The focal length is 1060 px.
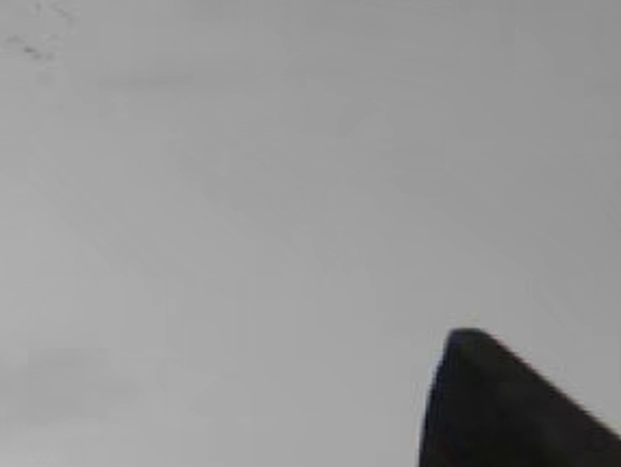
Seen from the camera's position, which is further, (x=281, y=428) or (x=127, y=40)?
(x=127, y=40)

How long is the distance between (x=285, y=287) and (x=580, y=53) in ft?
0.588

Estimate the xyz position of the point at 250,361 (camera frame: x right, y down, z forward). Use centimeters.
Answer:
(-2.0, 4.4, 36.5)

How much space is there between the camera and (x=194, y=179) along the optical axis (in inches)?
16.20

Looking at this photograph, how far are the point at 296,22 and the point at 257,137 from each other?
72 mm

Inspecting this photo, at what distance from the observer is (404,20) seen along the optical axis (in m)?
0.477

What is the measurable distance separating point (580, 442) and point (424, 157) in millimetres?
333

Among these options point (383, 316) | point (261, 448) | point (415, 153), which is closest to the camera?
point (261, 448)

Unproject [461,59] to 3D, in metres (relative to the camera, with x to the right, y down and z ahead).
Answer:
(0.064, -0.074, 0.465)

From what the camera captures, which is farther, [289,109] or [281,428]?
[289,109]

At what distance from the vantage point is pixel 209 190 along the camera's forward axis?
40.9 cm

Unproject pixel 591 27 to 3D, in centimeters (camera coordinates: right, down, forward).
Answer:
(12.1, -9.0, 48.4)

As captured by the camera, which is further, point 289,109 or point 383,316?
point 289,109

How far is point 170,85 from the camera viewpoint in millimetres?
442

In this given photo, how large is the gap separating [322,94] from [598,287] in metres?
0.132

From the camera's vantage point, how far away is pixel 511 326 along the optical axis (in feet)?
1.258

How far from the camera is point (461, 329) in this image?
1.248 feet

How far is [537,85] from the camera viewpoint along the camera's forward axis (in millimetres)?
458

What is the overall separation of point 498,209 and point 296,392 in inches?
4.42

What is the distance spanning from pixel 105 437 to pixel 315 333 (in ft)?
0.267

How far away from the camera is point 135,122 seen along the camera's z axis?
0.427m

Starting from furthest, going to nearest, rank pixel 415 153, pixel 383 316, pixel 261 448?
pixel 415 153
pixel 383 316
pixel 261 448

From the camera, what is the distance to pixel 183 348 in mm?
365
